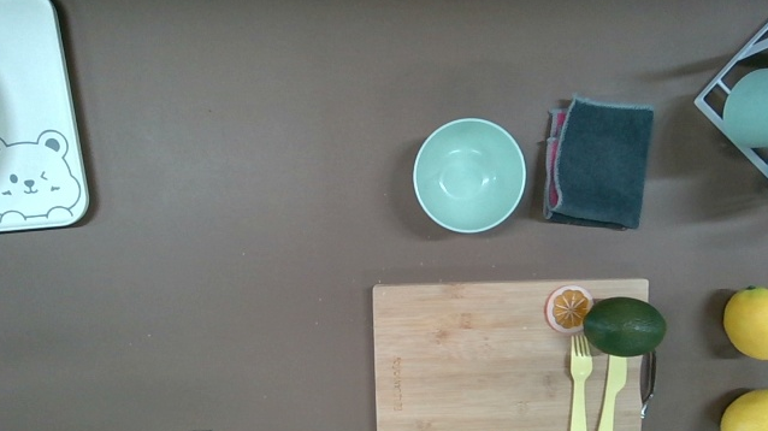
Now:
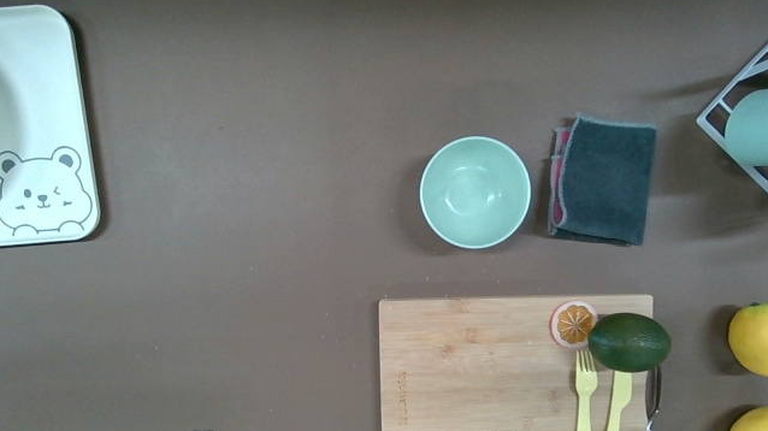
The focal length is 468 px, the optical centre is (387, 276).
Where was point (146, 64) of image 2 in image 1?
[132, 45]
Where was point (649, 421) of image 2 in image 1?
[643, 405]
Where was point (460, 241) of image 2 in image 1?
[454, 225]
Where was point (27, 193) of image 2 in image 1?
[13, 178]
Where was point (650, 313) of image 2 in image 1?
[646, 297]
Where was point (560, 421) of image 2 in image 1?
[555, 406]
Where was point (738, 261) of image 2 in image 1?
[734, 245]
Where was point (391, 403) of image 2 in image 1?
[386, 389]
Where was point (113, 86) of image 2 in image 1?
[99, 67]
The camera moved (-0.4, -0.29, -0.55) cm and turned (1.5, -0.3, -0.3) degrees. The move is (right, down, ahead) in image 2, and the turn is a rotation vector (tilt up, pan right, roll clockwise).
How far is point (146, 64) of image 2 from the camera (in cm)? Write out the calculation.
Same point in image 1: (132, 45)
Lens distortion: small
Without the rotation = (132, 45) rotated by (-1.5, 0.3, 0.3) degrees = (139, 59)
Shift in x = 139 - 146 = -7 px, too small to triangulate
Depth ~ 54.3 cm
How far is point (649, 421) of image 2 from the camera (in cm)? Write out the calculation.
Same point in image 1: (643, 405)
Lens distortion: small
Without the rotation = (643, 405) rotated by (-1.5, 0.3, 0.3) degrees = (647, 420)
Shift in x = 647 - 649 = -2 px, too small to triangulate
Depth ~ 57.4 cm
